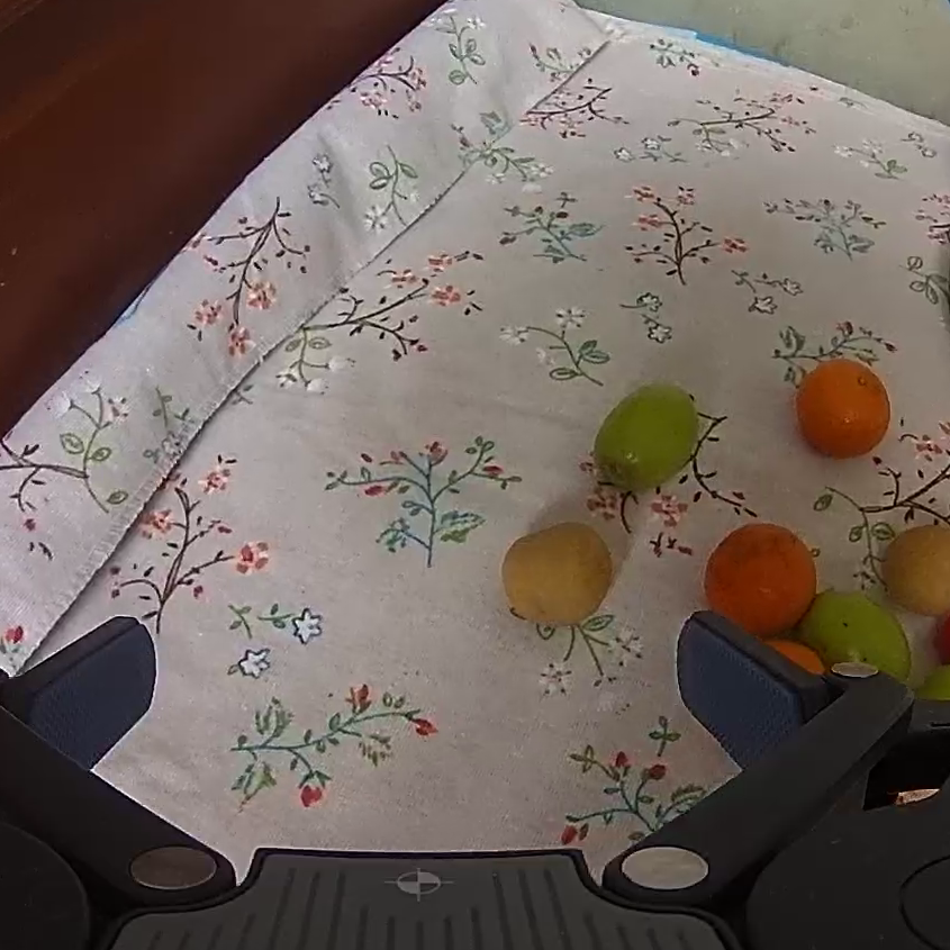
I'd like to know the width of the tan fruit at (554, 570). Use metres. Something like 0.029 metres.
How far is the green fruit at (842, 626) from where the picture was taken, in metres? The depth is 0.197 metres.
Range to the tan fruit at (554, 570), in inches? Depth: 8.5 inches.
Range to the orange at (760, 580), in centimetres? The camera is 20.6 centimetres from the orange at (760, 580).
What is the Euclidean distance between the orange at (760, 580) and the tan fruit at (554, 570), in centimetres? My estimate is 5.5 centimetres.
